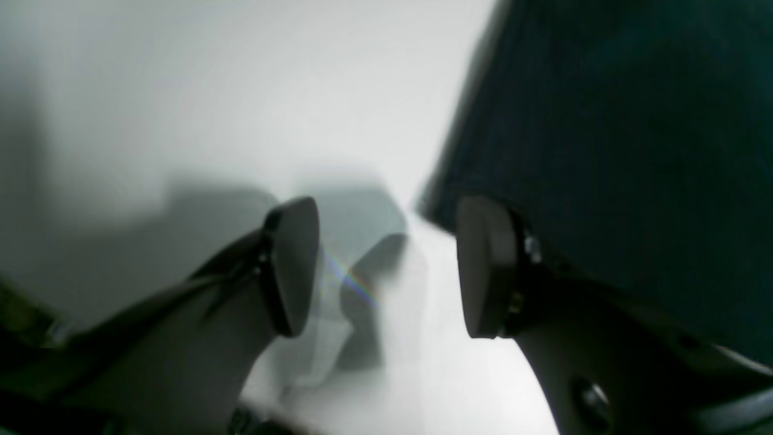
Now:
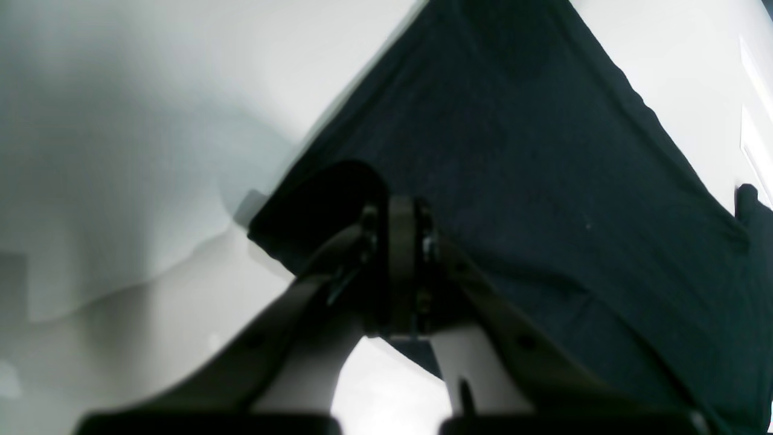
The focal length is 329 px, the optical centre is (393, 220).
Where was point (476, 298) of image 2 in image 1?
on the gripper
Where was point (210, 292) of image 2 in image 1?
[424, 95]
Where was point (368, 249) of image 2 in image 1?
on the gripper
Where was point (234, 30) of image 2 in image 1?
out of view
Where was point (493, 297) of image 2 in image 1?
on the gripper
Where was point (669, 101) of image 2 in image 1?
out of view
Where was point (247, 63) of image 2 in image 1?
out of view
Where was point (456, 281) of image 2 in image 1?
on the gripper
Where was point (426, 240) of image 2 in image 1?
on the gripper
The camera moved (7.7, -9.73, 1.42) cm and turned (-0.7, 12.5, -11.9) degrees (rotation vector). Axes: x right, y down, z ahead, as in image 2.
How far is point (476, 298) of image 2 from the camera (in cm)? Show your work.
In image 1: it moves with the camera, so can't triangulate
Depth by eye ~ 7.4 cm
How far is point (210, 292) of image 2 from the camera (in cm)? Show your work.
In image 1: (424, 95)
Lens distortion: small
With the camera's turn undone = (424, 95) rotated by (0.7, -12.5, 11.9) degrees = (378, 93)
Disparity in y = 93 - 292 = -199 px
Pixels from centre = 93 - 220 = -127 px
Depth = (focal length * move down - pixels from centre * move ahead) / disparity = (329 * (-9.73) - (-127) * 1.42) / (-199) = (-3201.17 - (-180.34)) / (-199) = -3020.83 / (-199) = 15.2 cm
